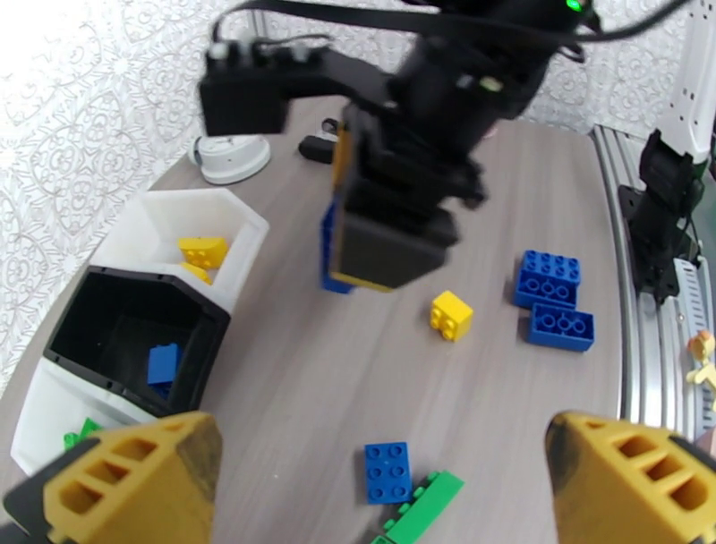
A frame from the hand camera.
where is the yellow brick near (451,316) relative to the square blue brick near (165,358) in camera left/right, up/down, forward/back terms?
(1) left by 25.5 centimeters, then up by 4.2 centimeters, then forward by 2.2 centimeters
(2) right by 25.5 centimeters, then up by 4.2 centimeters, then forward by 2.2 centimeters
(3) right by 25.5 centimeters, then down by 4.2 centimeters, then forward by 2.2 centimeters
(4) left by 25.5 centimeters, then down by 4.2 centimeters, then forward by 2.2 centimeters
2
As seen in this image, should the gripper go down or up to get clear of the long green brick near (433,497)?
(1) up
(2) down
1
If the long green brick near (433,497) moves to the left, does it get farther from the gripper?
(1) No
(2) Yes
1
Depth from the camera, the yellow brick near (451,316) as reference: is the long green brick near (433,497) closer or farther?
(1) closer
(2) farther
1
